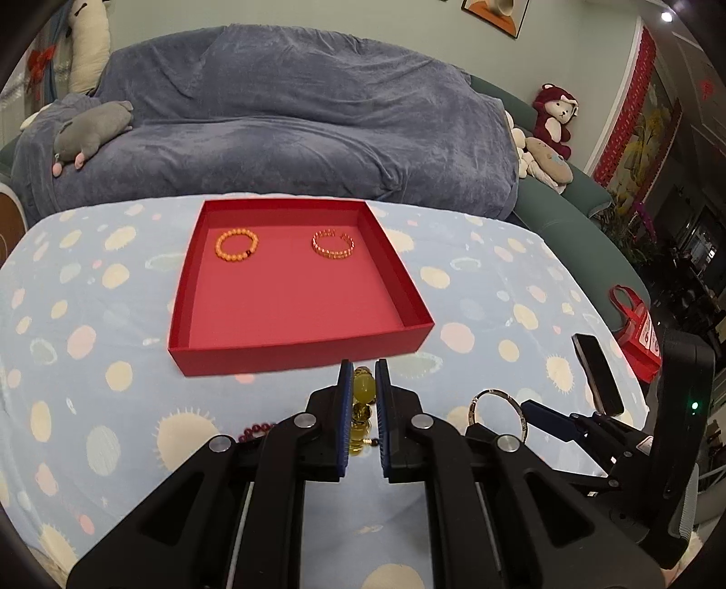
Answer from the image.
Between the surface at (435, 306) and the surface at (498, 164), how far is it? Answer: 112.8 centimetres.
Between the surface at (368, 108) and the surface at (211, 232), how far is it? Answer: 105.0 centimetres.
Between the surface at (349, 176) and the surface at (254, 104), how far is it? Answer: 58.8 centimetres.
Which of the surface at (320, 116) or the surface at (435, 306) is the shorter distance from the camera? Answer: The surface at (435, 306).
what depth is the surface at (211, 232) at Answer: 35.2 centimetres.
